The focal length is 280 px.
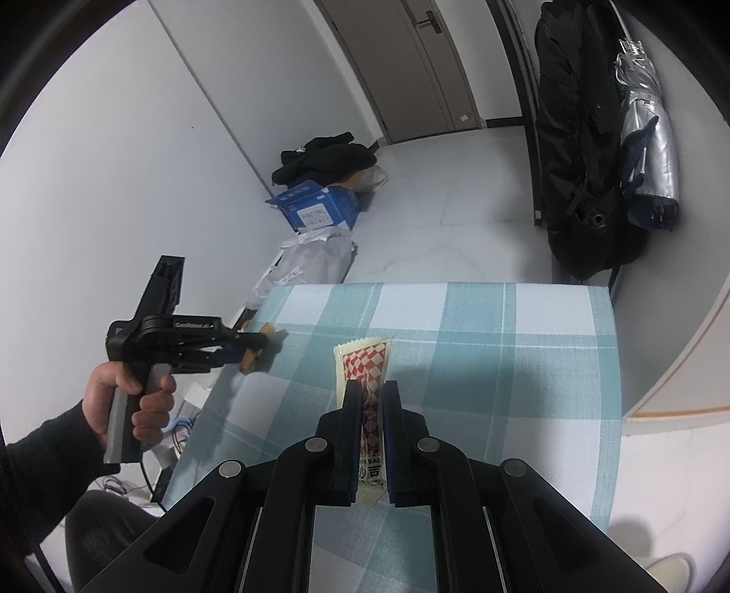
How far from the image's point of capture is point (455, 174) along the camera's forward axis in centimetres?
129.7

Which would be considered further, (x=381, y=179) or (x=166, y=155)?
(x=381, y=179)

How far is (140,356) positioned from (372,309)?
0.770 ft

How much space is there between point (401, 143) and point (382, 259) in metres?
1.57

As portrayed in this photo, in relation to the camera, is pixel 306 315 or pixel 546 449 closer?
pixel 546 449

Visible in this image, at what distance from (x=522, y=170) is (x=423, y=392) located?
54.54 inches

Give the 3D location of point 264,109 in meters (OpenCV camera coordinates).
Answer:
(-0.541, -1.045, 1.060)

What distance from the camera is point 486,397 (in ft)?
0.62

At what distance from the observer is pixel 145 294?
0.20 m

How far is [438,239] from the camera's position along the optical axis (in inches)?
39.20

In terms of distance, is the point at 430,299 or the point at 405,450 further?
the point at 430,299

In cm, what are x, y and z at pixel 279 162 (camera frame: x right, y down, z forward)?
(-46.1, -76.9, 119.8)

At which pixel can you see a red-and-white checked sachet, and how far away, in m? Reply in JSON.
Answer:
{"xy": [367, 388], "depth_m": 0.117}

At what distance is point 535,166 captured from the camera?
2.128ft

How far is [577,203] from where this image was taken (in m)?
0.26

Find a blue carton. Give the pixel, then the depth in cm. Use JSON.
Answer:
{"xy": [315, 212], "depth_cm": 121.7}

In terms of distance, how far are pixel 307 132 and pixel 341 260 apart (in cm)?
95.6

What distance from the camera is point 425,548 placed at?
0.446 ft

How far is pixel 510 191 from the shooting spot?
3.376 feet
